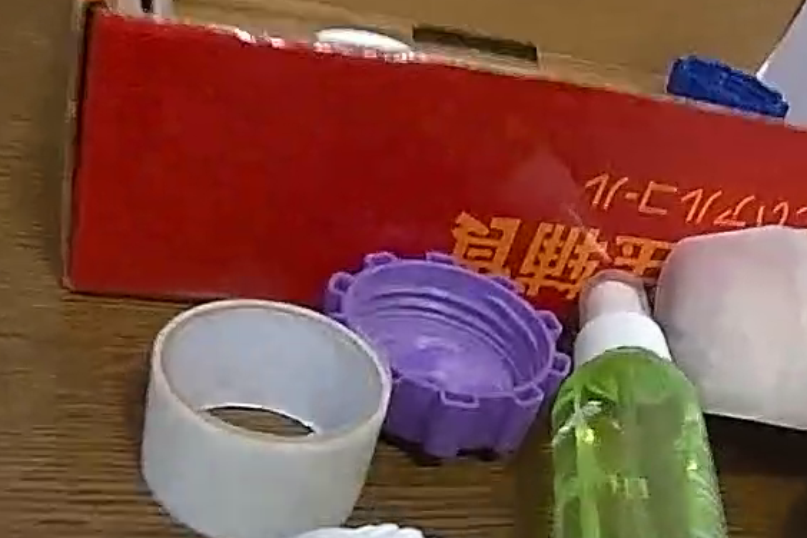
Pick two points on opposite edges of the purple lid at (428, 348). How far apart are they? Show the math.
True size ~ 5.4 cm
Endpoints: (323, 289), (541, 413)
Apparent size = sqrt((541 - 323)**2 + (413 - 289)**2) = 251 px
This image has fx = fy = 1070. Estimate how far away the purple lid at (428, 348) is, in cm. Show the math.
Depth = focal length * true size / apparent size = 1070 * 5.4 / 251 = 23.0 cm
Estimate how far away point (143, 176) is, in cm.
22.8
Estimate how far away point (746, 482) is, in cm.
23.8
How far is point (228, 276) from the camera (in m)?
0.25
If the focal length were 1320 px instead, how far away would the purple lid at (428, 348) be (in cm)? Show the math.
Depth = focal length * true size / apparent size = 1320 * 5.4 / 251 = 28.4 cm
